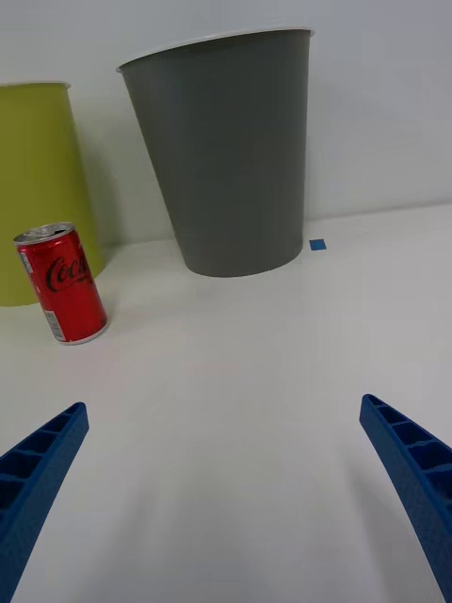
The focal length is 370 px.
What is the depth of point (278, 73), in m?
0.34
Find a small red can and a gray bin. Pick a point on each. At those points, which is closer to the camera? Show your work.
Small red can: at (56, 265), depth ≈ 31.3 cm
Gray bin: at (226, 143), depth ≈ 35.6 cm
Depths: 31.3 < 35.6
Answer: small red can
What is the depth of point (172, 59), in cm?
31.9
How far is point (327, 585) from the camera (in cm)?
15.2
